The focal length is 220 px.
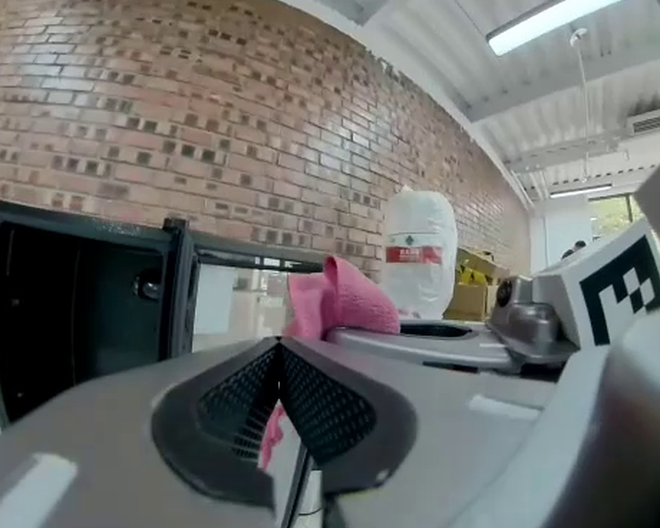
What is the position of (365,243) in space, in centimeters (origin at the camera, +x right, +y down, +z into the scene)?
(16.7, -9.6, 103.5)

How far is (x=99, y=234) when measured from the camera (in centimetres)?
20.3

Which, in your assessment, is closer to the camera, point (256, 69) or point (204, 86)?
point (204, 86)

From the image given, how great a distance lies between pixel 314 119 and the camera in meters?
0.835

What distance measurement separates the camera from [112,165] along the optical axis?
404 mm

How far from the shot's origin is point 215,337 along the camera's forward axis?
314 millimetres

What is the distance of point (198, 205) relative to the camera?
1.933 ft

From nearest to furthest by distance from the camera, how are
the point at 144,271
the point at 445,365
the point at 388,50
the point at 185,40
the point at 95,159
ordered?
the point at 445,365 < the point at 144,271 < the point at 95,159 < the point at 185,40 < the point at 388,50

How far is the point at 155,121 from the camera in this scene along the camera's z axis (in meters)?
0.462

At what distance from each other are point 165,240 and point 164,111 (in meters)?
0.599

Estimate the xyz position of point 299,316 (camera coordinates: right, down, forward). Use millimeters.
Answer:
(-18, 32, 130)

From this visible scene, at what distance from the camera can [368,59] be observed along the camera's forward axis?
105.4 centimetres

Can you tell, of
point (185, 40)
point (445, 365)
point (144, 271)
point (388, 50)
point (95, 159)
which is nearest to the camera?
point (445, 365)

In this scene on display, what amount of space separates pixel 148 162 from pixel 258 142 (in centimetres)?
40.2

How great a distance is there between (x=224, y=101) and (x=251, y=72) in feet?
0.680

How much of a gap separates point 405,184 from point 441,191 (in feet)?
1.505

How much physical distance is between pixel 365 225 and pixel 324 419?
39.15 inches

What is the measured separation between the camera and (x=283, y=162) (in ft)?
2.487

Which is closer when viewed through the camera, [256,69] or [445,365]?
[445,365]

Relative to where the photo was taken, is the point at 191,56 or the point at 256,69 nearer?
the point at 191,56

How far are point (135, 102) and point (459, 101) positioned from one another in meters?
3.005

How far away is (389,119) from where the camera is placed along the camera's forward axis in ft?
3.759

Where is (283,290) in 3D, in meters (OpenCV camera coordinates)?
(-0.091, 0.054, 0.423)
